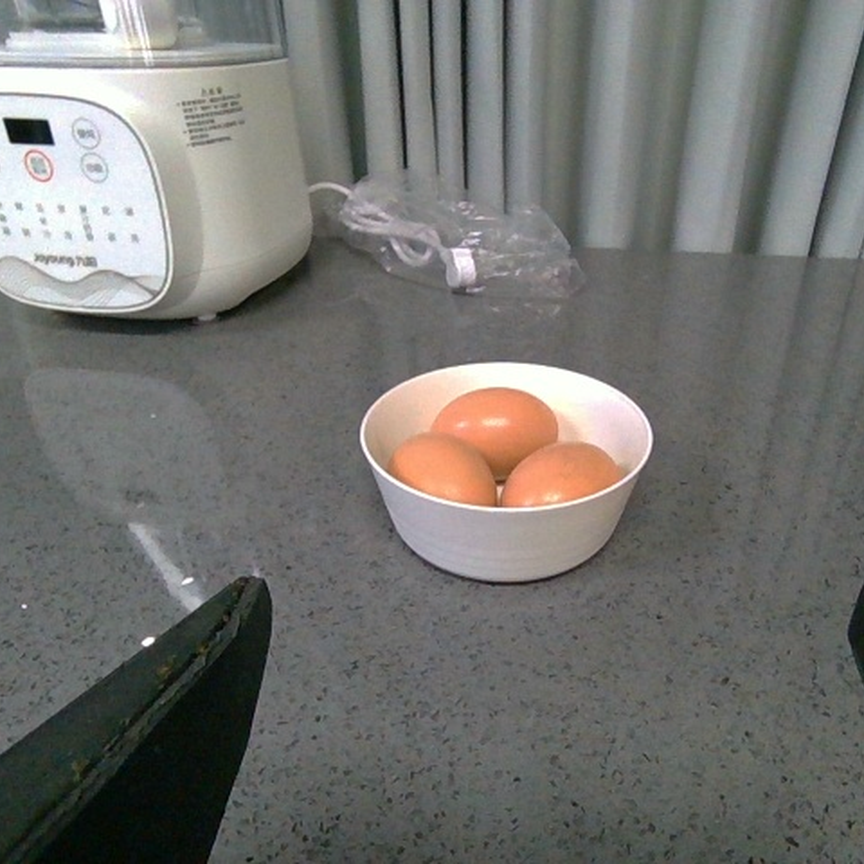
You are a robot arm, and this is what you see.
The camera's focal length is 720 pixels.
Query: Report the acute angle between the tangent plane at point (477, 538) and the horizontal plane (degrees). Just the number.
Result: 74
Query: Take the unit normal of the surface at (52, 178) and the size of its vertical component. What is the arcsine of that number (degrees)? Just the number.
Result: 0
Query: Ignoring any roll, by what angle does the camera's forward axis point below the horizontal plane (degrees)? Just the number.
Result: 30
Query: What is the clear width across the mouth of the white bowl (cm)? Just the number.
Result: 11.2
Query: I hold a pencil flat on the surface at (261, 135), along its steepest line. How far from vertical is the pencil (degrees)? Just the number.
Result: 1
